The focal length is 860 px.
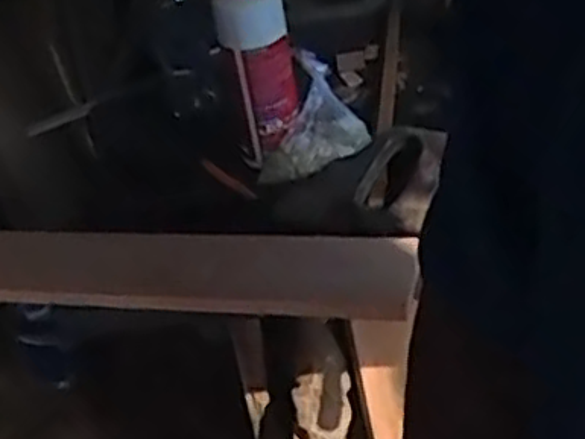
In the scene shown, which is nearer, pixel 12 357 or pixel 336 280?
pixel 336 280

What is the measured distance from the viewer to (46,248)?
808 mm

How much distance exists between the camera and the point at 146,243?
773 millimetres

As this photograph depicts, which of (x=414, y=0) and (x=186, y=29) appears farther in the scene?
(x=414, y=0)

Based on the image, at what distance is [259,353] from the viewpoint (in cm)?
107.6

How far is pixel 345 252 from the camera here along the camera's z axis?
0.730 meters

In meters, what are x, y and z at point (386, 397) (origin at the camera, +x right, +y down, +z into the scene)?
(0.111, 0.211, 1.039)

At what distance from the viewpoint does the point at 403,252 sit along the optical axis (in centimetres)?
71.6

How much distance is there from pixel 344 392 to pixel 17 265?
0.440 m

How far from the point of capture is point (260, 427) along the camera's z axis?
1.158 m

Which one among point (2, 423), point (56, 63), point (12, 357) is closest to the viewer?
point (2, 423)

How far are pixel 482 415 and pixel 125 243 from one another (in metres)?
0.481

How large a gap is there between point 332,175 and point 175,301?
0.193 m

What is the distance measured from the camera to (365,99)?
101.2 cm

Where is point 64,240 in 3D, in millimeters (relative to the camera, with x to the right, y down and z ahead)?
(-217, 20, 812)

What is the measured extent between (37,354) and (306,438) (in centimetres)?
100.0

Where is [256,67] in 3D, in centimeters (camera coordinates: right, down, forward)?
(-3.5, -14.4, 81.6)

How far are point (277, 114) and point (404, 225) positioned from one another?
18.9 cm

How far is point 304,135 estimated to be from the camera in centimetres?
83.8

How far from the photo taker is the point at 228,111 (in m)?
0.975

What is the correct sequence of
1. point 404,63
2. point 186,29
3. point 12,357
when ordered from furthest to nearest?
1. point 12,357
2. point 404,63
3. point 186,29

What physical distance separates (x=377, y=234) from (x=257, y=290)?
0.115 meters
